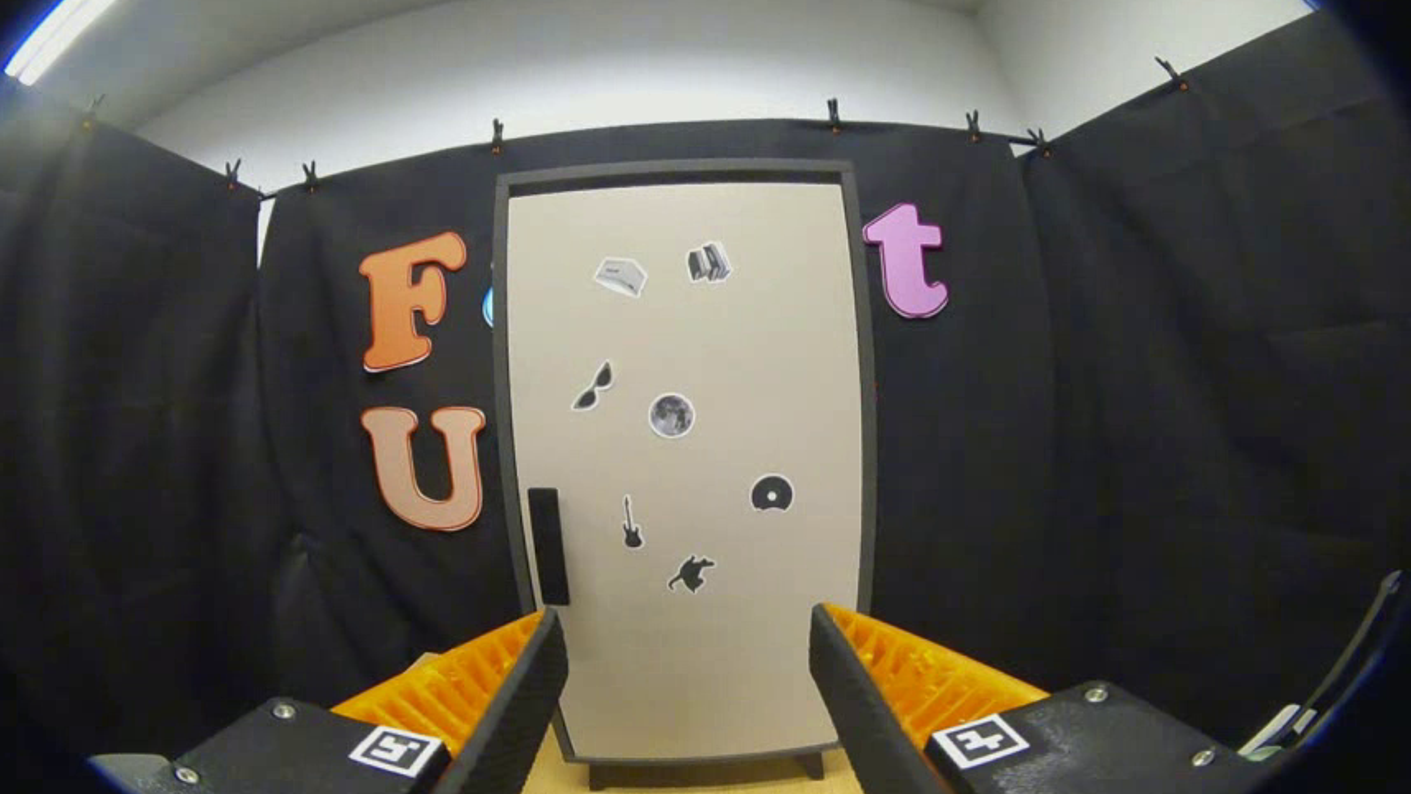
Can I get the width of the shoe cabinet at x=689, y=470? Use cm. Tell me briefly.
The shoe cabinet at x=689, y=470 measures 36.0 centimeters across.
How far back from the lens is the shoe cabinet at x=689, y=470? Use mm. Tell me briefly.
The depth of the shoe cabinet at x=689, y=470 is 521 millimeters.
